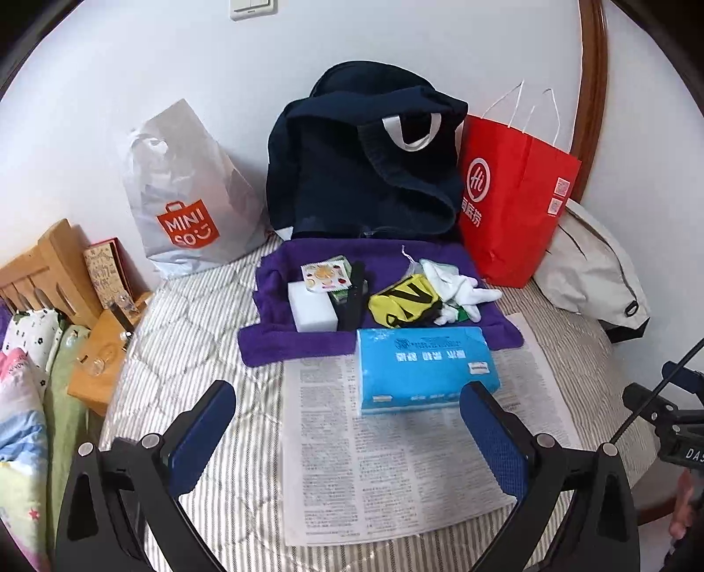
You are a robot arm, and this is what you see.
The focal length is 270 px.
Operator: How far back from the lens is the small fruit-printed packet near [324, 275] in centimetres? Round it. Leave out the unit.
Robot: 39
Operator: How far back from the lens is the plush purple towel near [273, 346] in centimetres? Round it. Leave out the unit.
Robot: 32
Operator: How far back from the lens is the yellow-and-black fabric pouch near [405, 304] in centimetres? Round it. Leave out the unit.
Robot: 38
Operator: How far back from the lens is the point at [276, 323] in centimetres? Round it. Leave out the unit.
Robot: 35
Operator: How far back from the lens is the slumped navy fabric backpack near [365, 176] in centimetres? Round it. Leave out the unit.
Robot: 47
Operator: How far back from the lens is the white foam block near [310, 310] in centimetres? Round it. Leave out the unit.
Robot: 35
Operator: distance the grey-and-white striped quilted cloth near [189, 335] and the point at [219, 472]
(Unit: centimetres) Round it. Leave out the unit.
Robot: 22
